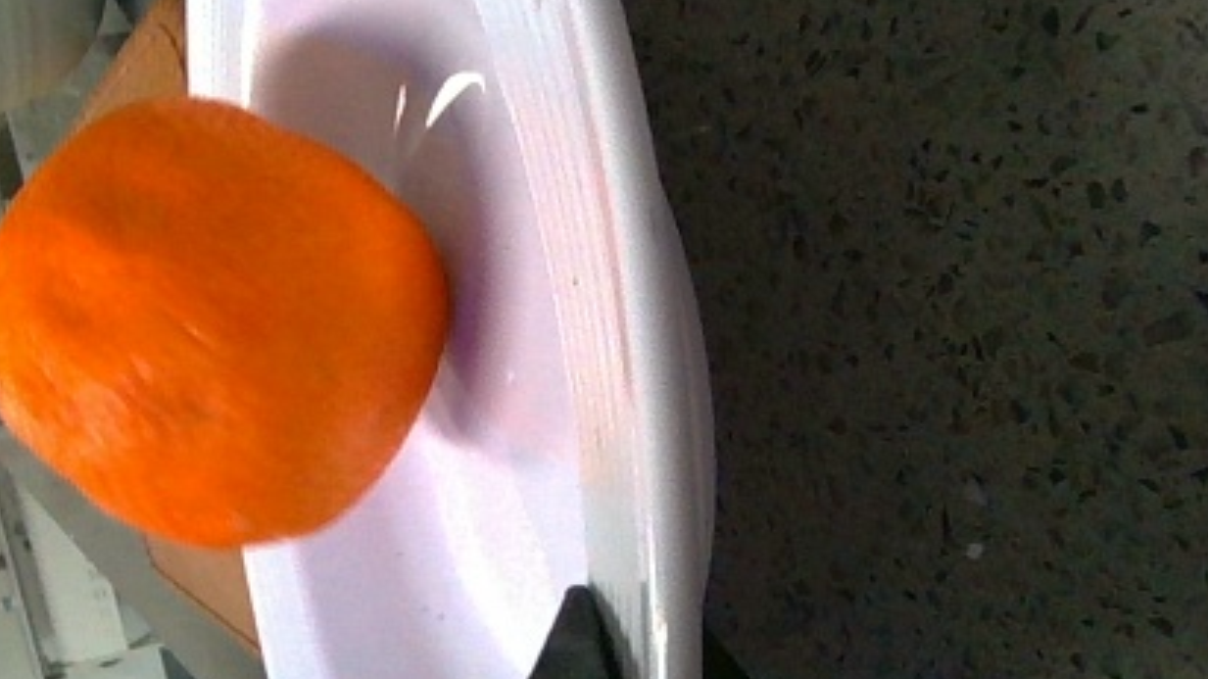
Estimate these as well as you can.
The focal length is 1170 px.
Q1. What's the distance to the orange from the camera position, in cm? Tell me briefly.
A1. The estimated depth of the orange from the camera is 15.5 cm.

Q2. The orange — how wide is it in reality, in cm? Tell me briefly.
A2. The real-world width of the orange is close to 6.4 cm.

